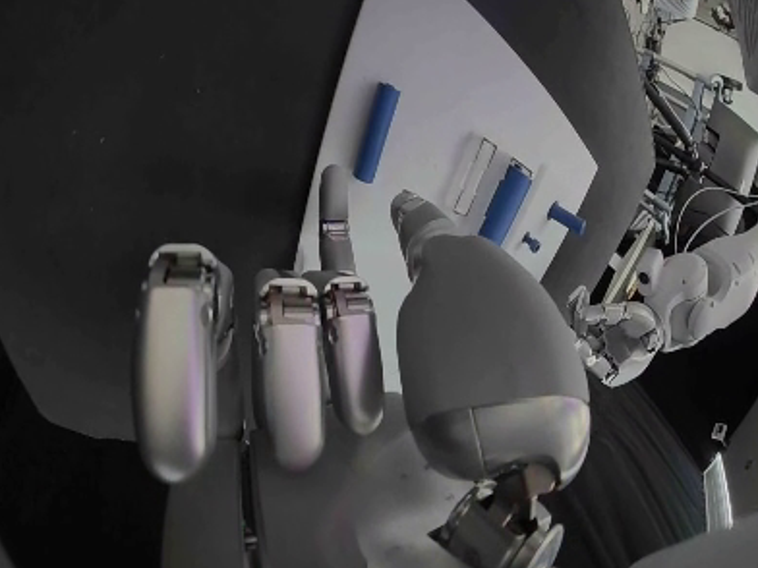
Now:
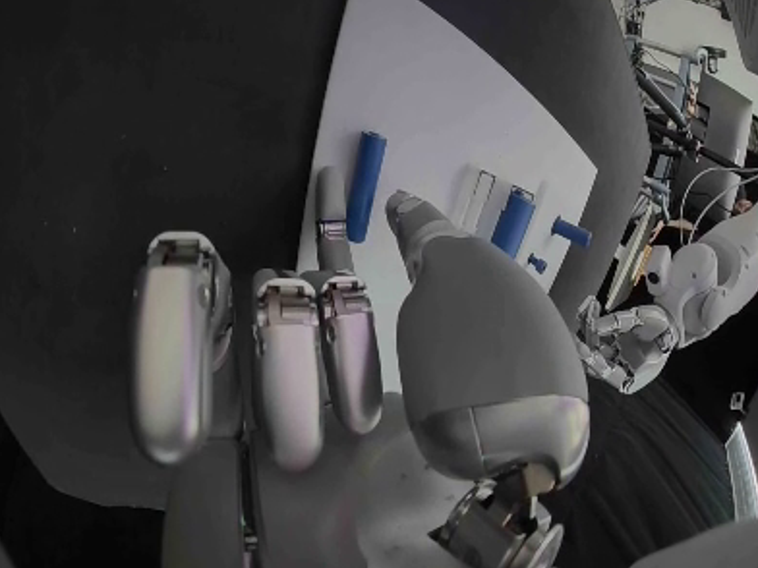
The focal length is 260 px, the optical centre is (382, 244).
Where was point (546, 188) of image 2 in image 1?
[545, 171]
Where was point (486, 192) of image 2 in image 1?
[486, 160]
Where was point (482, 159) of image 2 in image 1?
[485, 129]
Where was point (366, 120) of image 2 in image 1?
[383, 74]
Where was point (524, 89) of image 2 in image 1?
[531, 74]
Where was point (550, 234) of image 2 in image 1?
[546, 218]
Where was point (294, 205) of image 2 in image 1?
[311, 144]
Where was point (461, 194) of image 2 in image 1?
[463, 159]
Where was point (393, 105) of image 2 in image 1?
[408, 66]
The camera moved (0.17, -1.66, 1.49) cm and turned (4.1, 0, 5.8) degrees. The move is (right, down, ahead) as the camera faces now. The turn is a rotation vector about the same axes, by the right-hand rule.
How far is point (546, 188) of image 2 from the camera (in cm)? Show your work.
In image 1: (545, 171)
Lens distortion: too large to triangulate
Depth ≈ 23.9 cm
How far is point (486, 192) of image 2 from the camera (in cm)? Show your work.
In image 1: (486, 160)
Lens distortion: too large to triangulate
Depth ≈ 18.8 cm
